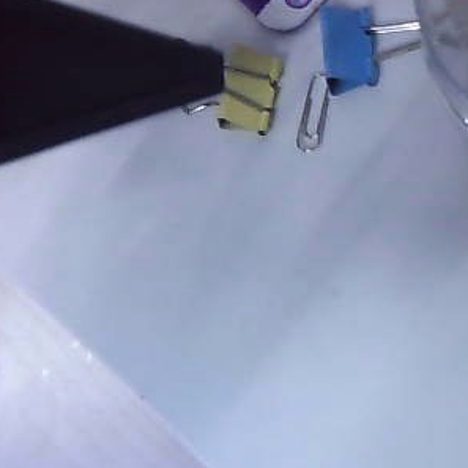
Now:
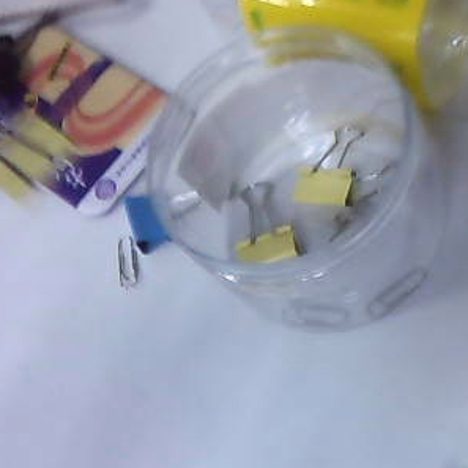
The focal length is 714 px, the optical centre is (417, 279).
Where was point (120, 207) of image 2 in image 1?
[315, 24]
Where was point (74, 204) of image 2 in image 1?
[256, 9]
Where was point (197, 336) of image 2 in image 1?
[412, 227]
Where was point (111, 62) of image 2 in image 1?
out of view
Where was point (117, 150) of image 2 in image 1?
out of view
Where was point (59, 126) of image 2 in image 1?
out of view
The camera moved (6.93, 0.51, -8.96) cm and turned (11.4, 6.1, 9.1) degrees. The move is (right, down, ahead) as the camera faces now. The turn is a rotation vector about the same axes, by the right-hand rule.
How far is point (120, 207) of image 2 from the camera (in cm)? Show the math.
In image 1: (315, 24)
Lens distortion: small
With the camera's turn undone = (315, 24) rotated by (-11.4, -6.1, -9.1) degrees = (215, 195)
Disparity in x = 215 - 120 = 95 px
Pixels from centre = 215 - 417 = -202 px
Depth = (focal length * move right - pixels from centre * move ahead) / disparity = (714 * 6.93 - (-202) * (-8.96)) / 95 = (4948.02 - 1809.92) / 95 = 3138.1 / 95 = 33.0 cm
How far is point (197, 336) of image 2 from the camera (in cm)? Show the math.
In image 1: (412, 227)
Lens distortion: small
With the camera's turn undone = (412, 227) rotated by (-11.4, -6.1, -9.1) degrees = (339, 377)
Disparity in x = 339 - 197 = 142 px
Pixels from centre = 339 - 417 = -78 px
Depth = (focal length * move right - pixels from centre * move ahead) / disparity = (714 * 6.93 - (-78) * (-8.96)) / 142 = (4948.02 - 698.88) / 142 = 4249.14 / 142 = 29.9 cm
